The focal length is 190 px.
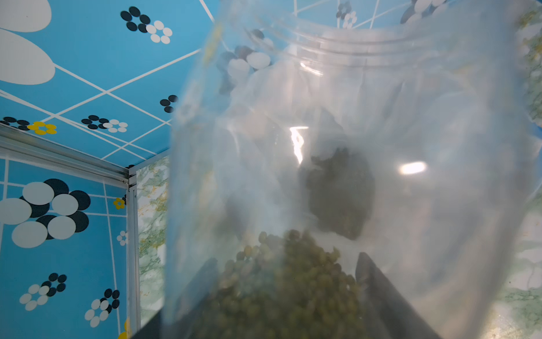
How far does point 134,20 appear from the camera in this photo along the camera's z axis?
1.055 ft

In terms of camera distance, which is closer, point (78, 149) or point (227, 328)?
point (227, 328)

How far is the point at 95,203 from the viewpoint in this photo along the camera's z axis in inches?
19.93

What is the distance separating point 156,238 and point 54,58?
0.37 m

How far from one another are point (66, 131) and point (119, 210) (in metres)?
0.21

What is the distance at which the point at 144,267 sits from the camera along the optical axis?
484mm

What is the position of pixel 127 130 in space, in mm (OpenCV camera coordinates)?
(-357, -94, 505)

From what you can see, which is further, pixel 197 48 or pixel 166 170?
pixel 166 170

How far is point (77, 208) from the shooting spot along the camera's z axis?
1.534ft

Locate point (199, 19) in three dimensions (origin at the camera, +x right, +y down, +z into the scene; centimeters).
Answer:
(-12.9, -25.6, 34.7)

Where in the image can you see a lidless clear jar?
[341,115]

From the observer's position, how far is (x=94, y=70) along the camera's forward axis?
367mm

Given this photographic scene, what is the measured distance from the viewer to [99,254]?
1.568 feet

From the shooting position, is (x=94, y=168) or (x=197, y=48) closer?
(x=197, y=48)

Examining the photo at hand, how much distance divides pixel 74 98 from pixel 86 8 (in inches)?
7.07

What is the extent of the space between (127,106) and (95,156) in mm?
181

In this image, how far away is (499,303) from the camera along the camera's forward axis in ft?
0.96

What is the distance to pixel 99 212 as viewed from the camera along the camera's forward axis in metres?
0.51
